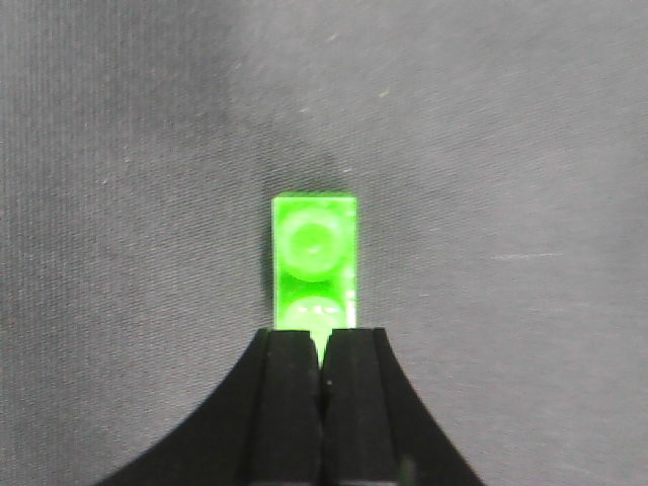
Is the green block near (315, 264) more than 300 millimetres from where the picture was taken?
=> no
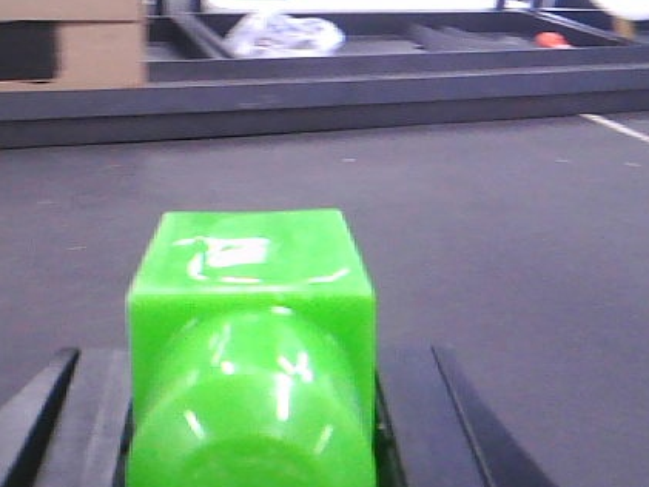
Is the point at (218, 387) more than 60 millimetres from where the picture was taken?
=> yes
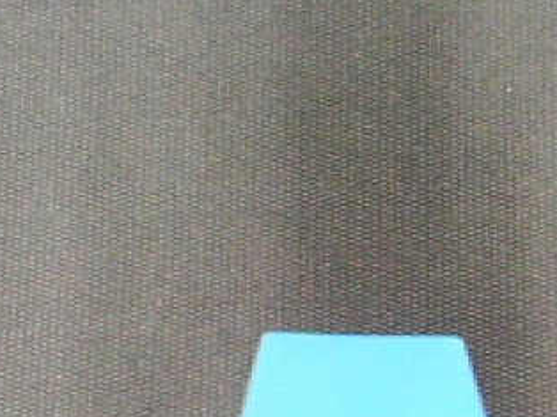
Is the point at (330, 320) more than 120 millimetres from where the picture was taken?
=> yes
